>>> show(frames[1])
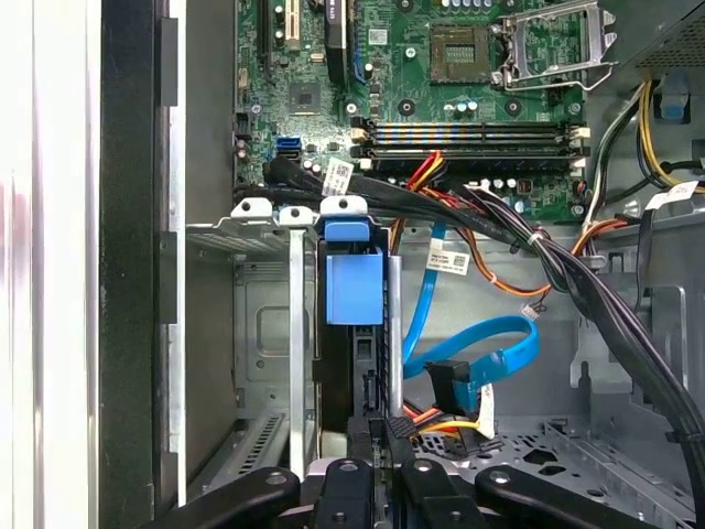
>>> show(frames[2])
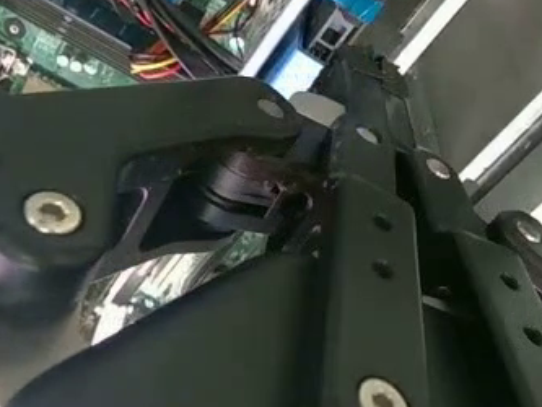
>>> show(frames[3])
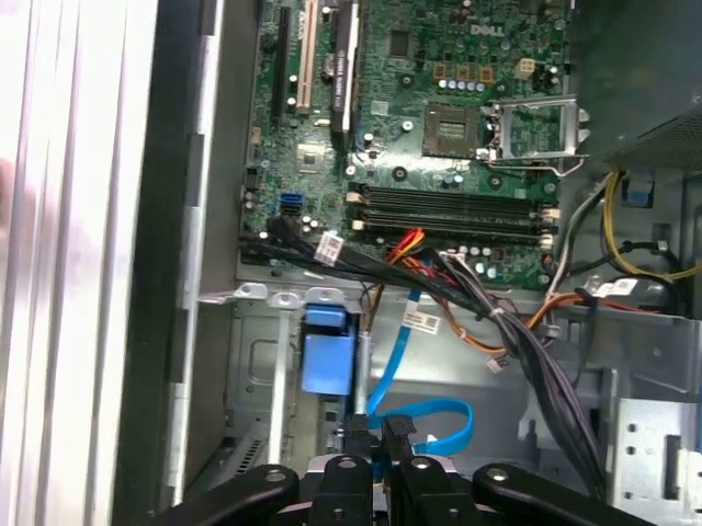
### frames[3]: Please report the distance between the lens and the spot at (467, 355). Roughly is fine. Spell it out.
Three hundred fifty-four millimetres

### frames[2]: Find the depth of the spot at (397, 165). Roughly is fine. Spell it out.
One hundred twenty-seven millimetres

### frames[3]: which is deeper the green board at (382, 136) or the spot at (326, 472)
The green board at (382, 136)

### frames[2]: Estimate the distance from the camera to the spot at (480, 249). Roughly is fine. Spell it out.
Ninety-seven millimetres

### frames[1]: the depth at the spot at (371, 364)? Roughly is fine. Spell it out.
One hundred sixty-seven millimetres

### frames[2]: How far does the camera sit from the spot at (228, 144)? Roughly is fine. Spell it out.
One hundred two millimetres

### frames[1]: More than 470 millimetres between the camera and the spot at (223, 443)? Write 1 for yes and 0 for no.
0

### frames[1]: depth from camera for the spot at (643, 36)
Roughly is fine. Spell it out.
Two hundred fifty-six millimetres

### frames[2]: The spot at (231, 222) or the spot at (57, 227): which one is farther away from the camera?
The spot at (231, 222)

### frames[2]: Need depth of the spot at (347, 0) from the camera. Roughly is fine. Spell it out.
One hundred ninety-one millimetres

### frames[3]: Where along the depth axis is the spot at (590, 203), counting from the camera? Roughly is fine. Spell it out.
Three hundred thirty-two millimetres

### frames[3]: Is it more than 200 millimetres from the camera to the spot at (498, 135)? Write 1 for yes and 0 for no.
1

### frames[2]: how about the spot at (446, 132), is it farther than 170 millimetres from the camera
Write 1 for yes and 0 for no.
1

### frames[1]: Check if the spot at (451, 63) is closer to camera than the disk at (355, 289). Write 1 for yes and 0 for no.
0

